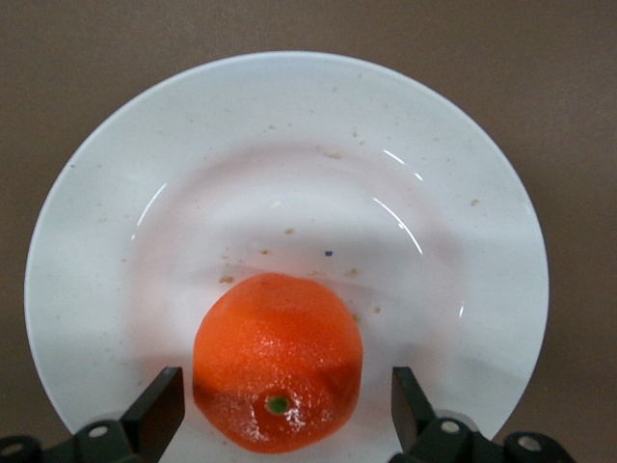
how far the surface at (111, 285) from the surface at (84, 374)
44 millimeters
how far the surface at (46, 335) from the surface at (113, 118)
97 millimeters
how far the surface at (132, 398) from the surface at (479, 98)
218 millimeters
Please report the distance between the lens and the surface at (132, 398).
180 millimeters
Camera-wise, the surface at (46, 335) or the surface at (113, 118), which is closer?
the surface at (113, 118)
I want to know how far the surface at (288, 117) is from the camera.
154 millimeters
